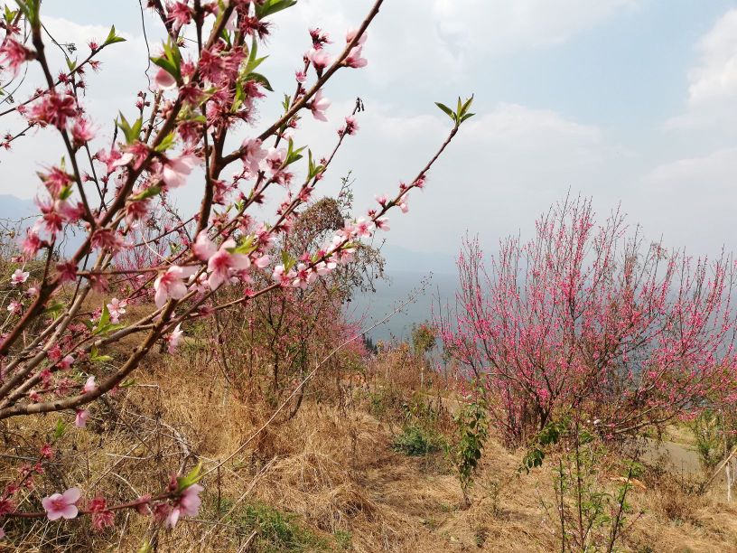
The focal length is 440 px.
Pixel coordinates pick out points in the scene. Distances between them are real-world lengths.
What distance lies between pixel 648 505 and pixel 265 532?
4080mm

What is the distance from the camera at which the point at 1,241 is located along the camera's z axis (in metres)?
5.02

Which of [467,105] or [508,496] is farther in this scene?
[508,496]

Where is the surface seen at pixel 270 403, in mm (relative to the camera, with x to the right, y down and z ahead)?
(-1048, 1357, 4652)

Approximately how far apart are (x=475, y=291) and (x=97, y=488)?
4.87m

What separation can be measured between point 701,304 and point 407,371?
4.90m

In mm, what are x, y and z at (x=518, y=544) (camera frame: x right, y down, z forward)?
(1229, 2189, 3557)

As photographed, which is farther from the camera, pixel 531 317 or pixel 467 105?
pixel 531 317

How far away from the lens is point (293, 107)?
3.50 ft

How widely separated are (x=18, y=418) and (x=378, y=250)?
5.00 m

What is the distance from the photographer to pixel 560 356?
554 centimetres

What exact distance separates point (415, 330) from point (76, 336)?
11.3 m

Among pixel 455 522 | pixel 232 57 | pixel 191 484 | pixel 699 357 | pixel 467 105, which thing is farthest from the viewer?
pixel 699 357

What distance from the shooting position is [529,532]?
3.74 meters

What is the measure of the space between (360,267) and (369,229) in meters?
5.25

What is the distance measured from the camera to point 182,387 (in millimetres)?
4973

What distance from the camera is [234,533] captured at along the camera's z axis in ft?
9.30

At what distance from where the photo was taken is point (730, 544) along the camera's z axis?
13.3 ft

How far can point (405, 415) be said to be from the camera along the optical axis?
6.26 m

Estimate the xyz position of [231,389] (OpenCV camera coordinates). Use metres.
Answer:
(-1.47, 1.22, 4.67)

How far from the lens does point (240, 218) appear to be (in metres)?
1.25

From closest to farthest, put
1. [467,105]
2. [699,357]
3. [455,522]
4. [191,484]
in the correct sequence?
[191,484]
[467,105]
[455,522]
[699,357]

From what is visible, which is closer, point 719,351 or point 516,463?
point 516,463
